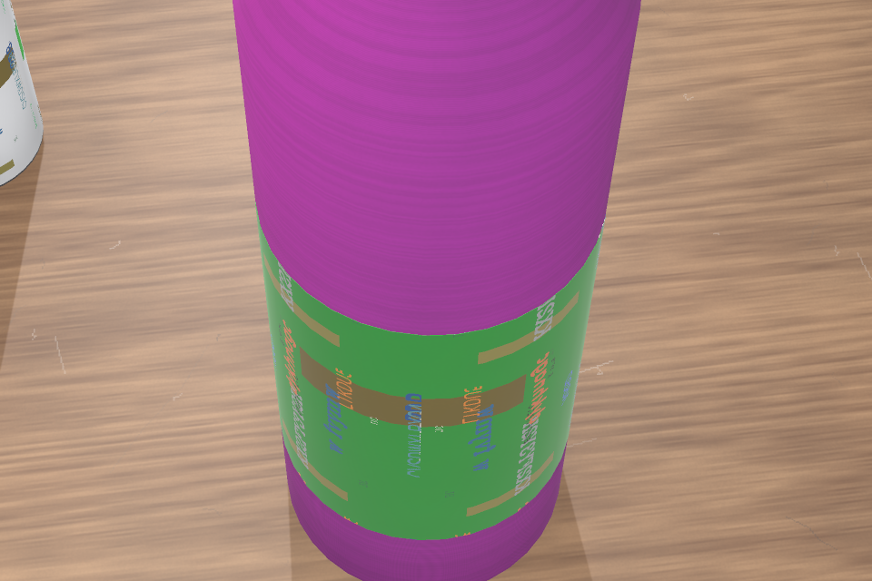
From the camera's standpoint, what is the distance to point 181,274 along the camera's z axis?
0.621 m

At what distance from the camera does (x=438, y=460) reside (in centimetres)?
48.4

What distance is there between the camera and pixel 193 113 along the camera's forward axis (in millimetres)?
659

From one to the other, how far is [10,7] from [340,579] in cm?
21.5

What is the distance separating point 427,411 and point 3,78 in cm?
22.2

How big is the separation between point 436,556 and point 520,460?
53 millimetres

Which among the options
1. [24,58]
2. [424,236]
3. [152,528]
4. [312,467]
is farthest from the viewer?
[24,58]

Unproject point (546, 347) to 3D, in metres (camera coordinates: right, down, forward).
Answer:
(0.028, 0.014, 0.455)

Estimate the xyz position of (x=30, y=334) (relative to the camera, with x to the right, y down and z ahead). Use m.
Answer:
(-0.136, 0.015, 0.607)

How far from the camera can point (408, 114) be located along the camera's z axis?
0.362m

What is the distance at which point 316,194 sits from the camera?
1.296 ft

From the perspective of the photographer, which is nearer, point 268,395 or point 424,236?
point 424,236

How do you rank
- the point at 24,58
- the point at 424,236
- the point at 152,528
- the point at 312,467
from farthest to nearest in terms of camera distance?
the point at 24,58, the point at 152,528, the point at 312,467, the point at 424,236

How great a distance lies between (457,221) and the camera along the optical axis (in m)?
0.389

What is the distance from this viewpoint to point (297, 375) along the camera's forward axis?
1.569 ft

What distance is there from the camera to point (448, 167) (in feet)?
1.223

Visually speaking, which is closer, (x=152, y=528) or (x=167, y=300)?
(x=152, y=528)

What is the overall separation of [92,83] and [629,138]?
0.649ft

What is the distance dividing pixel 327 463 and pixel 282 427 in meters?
0.031

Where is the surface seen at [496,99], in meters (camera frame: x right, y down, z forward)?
(0.012, -0.038, 0.361)

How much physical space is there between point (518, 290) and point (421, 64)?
0.082 metres

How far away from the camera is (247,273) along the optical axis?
2.040 feet

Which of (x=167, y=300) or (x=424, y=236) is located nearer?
(x=424, y=236)
